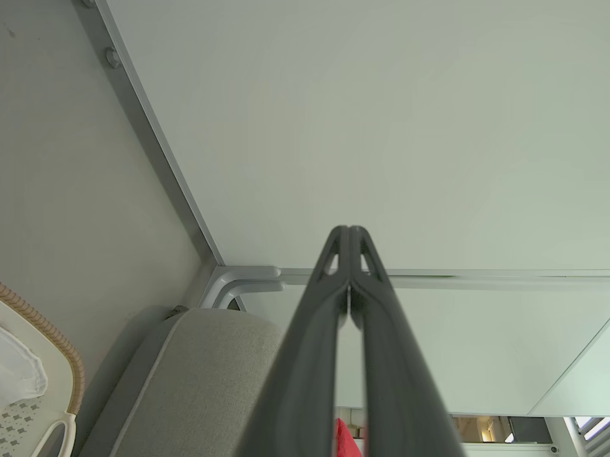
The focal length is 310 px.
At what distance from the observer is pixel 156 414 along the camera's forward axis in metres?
0.525

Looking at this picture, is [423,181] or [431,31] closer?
[431,31]

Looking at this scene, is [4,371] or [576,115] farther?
[576,115]

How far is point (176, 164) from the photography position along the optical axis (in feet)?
2.321

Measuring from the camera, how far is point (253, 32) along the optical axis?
496 mm

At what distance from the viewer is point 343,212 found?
0.716m

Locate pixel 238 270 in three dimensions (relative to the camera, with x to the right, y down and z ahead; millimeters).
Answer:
(-184, 120, 916)

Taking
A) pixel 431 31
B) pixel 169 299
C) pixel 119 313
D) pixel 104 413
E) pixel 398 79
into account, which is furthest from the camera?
pixel 169 299

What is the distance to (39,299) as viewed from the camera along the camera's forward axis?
508mm

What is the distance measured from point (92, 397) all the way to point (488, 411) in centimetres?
145.0

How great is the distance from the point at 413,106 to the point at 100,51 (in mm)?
591

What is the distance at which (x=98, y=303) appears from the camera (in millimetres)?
614

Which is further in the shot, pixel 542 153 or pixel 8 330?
pixel 542 153

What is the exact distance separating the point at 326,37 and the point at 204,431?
0.643 m

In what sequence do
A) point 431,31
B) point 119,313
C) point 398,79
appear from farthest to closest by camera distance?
1. point 119,313
2. point 398,79
3. point 431,31

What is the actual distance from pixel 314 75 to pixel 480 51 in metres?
0.267

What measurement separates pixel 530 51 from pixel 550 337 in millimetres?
876

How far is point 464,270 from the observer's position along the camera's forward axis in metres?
0.778

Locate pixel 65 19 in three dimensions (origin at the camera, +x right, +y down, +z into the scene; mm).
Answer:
(-400, -348, 529)

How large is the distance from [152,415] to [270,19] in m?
0.655

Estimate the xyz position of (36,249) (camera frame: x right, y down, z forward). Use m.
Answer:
(-0.406, 0.032, 0.504)

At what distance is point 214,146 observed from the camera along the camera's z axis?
0.658 m

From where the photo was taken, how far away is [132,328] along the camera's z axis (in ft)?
2.280
